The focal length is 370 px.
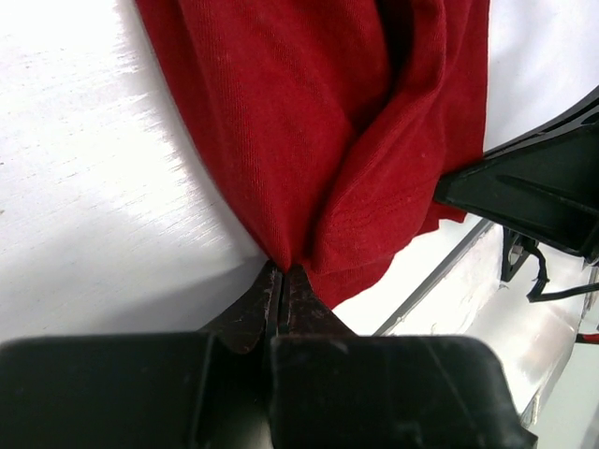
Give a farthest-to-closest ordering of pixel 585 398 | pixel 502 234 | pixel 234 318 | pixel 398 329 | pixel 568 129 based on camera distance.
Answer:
pixel 585 398 > pixel 502 234 > pixel 398 329 > pixel 568 129 > pixel 234 318

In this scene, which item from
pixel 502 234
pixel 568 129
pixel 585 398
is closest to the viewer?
pixel 568 129

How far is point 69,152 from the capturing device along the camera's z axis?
3.63 inches

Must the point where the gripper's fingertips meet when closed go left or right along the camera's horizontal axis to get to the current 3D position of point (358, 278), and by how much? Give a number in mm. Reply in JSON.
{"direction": "right", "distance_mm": 33}

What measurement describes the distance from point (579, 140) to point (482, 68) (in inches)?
2.30

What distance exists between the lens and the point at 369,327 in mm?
211

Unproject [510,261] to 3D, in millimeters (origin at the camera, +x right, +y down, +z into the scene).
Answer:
(195, 30, 339)

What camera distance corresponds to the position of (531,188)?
0.623 ft

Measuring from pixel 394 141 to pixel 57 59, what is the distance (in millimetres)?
117

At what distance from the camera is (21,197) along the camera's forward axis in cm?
8.8

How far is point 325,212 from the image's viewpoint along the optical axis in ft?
0.47

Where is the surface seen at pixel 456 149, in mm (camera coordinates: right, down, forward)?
(84, -44, 198)

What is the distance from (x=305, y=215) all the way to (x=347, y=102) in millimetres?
49

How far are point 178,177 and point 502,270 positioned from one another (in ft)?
1.08

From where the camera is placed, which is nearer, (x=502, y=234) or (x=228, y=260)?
(x=228, y=260)

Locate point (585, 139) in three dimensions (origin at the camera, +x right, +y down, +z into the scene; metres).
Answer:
(0.133, -0.042, 0.170)

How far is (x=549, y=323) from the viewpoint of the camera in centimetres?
58.1

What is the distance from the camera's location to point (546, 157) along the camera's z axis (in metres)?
0.18

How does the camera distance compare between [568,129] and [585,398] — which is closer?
[568,129]

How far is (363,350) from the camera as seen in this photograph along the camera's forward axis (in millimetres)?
33

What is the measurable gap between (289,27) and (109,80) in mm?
58

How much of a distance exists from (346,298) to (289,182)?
0.221ft

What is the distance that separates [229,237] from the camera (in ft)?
0.43

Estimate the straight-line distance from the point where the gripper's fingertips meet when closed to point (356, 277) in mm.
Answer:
38

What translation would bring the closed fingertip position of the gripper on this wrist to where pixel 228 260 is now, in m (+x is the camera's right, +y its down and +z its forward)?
(-0.021, -0.005, -0.016)

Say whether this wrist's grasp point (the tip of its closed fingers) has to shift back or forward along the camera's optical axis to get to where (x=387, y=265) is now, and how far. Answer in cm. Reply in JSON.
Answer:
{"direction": "forward", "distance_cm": 3.6}

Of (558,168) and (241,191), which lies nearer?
(241,191)
